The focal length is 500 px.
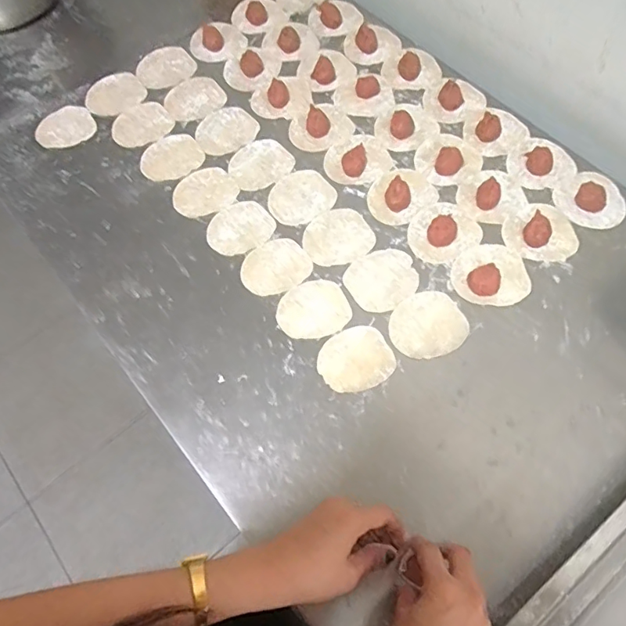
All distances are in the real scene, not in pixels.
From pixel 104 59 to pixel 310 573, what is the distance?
75.2 centimetres

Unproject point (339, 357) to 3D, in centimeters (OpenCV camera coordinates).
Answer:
(2.9, 4.7, 54.0)

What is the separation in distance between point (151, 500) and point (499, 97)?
1161mm

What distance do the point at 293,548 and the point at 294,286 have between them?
0.285m

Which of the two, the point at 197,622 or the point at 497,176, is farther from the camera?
the point at 497,176

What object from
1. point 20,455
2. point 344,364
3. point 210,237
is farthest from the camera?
point 20,455

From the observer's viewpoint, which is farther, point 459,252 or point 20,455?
point 20,455

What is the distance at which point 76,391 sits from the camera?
131.7 cm

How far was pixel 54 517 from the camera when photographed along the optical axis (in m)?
1.247

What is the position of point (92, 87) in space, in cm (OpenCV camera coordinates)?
(-30.6, -31.4, 70.0)

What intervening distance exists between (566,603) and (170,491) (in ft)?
3.385

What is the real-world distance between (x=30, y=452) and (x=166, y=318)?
941 mm

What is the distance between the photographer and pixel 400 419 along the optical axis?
0.509m

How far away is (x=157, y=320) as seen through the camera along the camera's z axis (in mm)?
564

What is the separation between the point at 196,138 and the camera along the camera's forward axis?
673 millimetres

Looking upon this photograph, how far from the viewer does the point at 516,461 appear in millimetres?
488

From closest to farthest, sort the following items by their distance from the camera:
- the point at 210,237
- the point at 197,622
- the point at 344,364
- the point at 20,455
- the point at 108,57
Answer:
the point at 197,622, the point at 344,364, the point at 210,237, the point at 108,57, the point at 20,455

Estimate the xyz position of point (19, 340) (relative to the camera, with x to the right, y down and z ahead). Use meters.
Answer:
(-0.804, 0.076, 1.379)

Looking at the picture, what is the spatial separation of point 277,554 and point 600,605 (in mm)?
288

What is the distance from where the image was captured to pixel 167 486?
1267 mm

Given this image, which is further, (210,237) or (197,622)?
(210,237)

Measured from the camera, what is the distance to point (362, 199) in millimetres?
631

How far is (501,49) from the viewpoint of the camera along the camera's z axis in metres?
0.668
